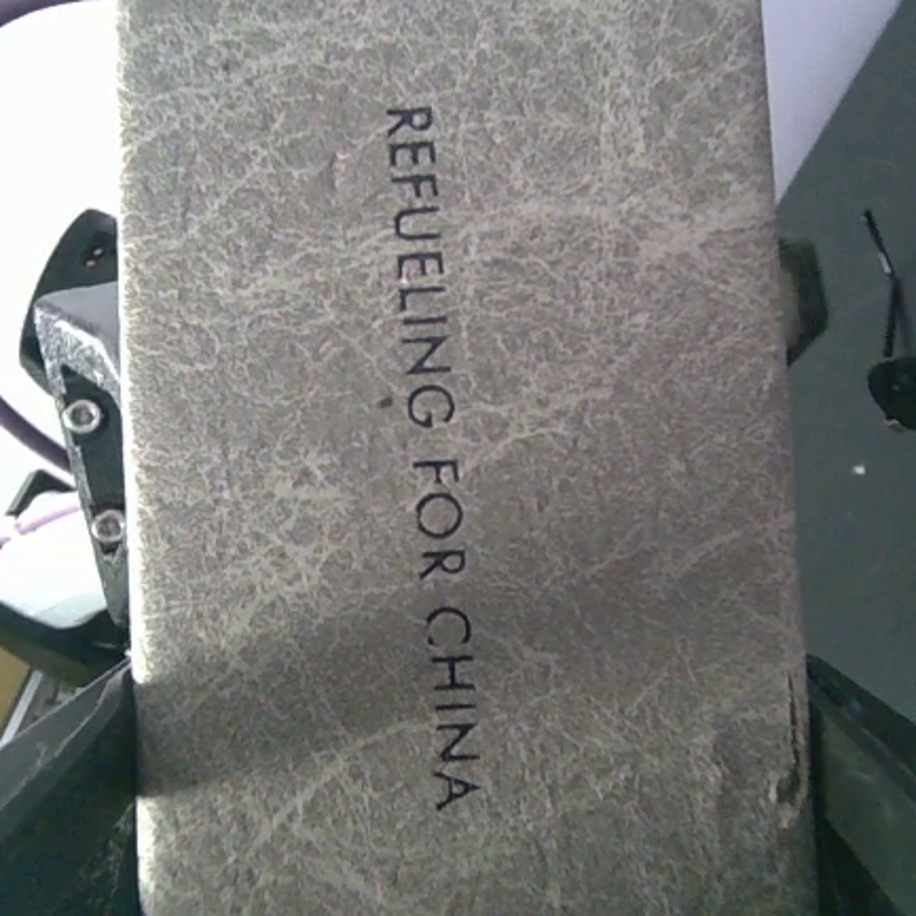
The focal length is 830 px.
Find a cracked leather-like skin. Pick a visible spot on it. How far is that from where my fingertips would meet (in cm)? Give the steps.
Where the fingertips would meet: at (474, 699), depth ≈ 9.6 cm
Cracked leather-like skin: at (582, 741), depth ≈ 7.7 cm
Forward = object depth - fingertip depth = 7.7 - 9.6 = -1.9 cm
Right of the fingertips ≈ 1.0 cm
Down from the fingertips ≈ -0.2 cm
Straight-line distance = √(forward² + right² + down²) = √((-1.9)² + 1.0² + (-0.2)²) = 2.2 cm
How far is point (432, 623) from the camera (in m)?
0.077
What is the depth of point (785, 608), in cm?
7.7
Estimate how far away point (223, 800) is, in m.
0.078
